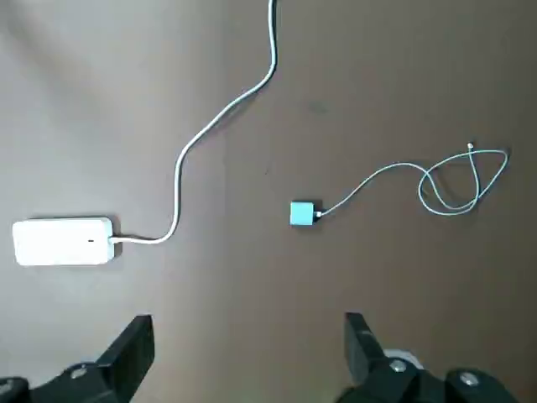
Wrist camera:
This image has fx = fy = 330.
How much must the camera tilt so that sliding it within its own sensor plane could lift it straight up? 83 deg
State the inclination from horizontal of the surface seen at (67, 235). 1 deg
